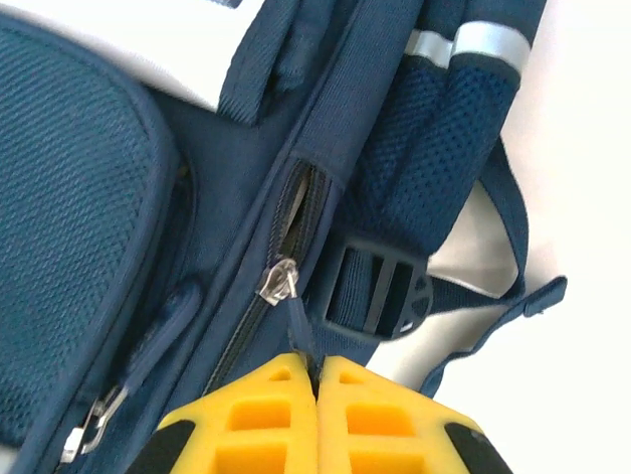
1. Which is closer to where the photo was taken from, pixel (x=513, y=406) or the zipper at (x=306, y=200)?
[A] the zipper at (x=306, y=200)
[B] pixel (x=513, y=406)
A
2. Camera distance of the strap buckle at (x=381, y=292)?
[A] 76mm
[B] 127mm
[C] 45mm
B
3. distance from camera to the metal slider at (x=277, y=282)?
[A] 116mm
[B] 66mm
A
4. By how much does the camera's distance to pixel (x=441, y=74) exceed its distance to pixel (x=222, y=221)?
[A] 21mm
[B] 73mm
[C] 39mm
A
